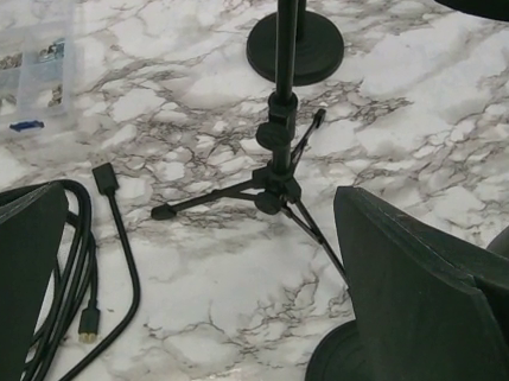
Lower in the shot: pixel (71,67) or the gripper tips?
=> the gripper tips
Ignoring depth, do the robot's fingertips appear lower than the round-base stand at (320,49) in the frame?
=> yes
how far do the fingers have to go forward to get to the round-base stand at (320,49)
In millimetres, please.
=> 327
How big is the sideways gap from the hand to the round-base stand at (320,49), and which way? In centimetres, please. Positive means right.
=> 11.5
